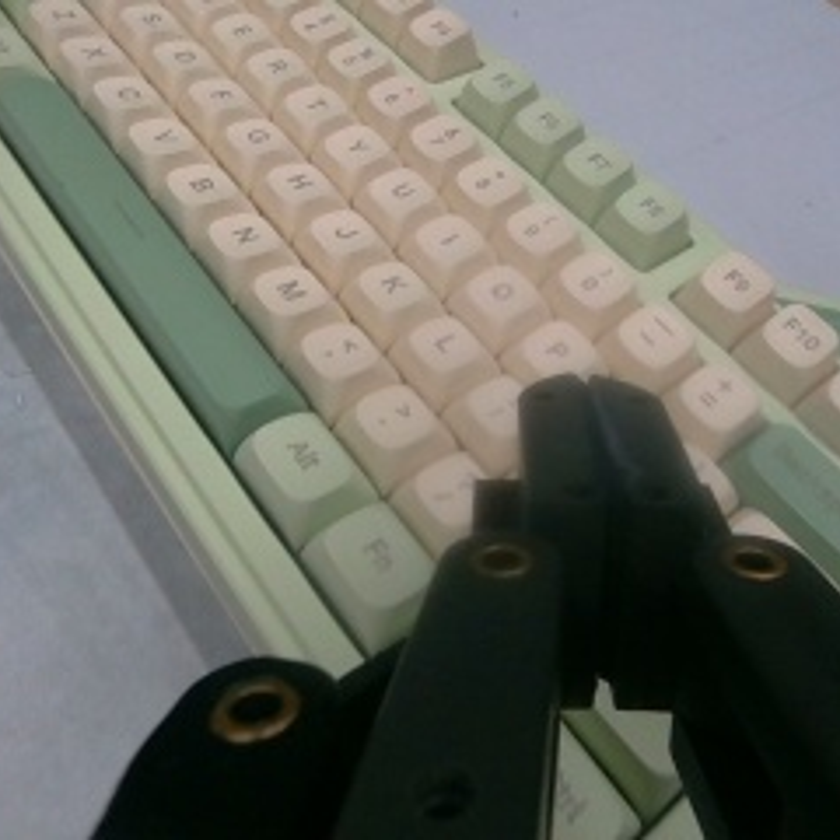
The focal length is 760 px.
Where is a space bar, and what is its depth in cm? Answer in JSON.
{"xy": [215, 358], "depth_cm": 14.5}
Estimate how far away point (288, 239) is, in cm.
17.3
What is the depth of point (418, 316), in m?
0.16
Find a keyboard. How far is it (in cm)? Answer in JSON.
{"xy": [327, 236], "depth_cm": 16.7}
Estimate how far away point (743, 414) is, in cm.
15.5
